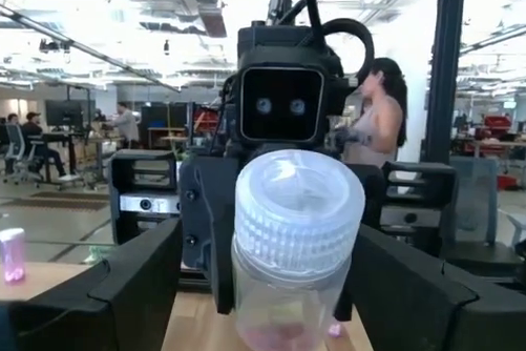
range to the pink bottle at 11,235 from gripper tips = 416 mm
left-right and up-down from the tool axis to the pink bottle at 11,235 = left 285 mm, down 152 mm
